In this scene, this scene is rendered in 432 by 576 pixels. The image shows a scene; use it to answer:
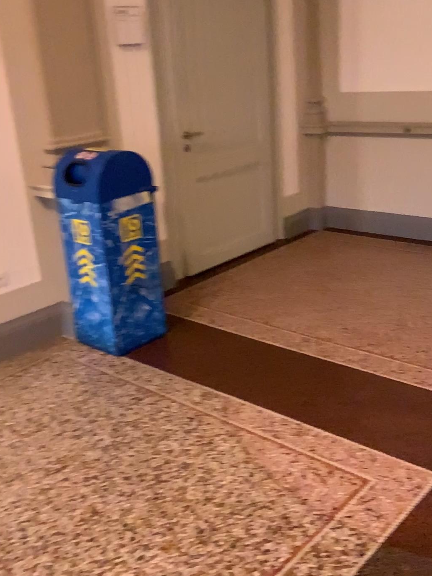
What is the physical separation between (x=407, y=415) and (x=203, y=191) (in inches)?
96.5

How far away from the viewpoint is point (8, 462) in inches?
107

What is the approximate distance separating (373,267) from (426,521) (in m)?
2.60

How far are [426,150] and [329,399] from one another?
2.65m

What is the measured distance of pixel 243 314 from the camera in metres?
3.98

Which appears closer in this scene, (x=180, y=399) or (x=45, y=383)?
(x=180, y=399)

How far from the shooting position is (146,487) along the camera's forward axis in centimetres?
250

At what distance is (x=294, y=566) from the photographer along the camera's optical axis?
2.09 metres

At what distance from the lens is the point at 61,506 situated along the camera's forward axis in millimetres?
2429

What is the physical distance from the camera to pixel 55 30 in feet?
11.7

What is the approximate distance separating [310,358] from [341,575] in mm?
1459

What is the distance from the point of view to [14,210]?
3.66 meters

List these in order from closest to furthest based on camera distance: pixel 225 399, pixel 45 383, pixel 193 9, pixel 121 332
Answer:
1. pixel 225 399
2. pixel 45 383
3. pixel 121 332
4. pixel 193 9

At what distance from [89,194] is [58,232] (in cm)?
29

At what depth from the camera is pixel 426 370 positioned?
320 centimetres

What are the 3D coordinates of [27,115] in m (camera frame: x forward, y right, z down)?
(3.59, -1.02, -0.93)

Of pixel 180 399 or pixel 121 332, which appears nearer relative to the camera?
pixel 180 399

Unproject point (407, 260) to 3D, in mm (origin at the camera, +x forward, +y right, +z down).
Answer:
(4703, 1342, -191)

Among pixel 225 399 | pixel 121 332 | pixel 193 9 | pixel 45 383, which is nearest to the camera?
pixel 225 399

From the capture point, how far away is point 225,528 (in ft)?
7.45

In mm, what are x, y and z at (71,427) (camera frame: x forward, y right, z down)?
(2930, -631, 606)

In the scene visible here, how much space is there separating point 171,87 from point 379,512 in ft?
9.96
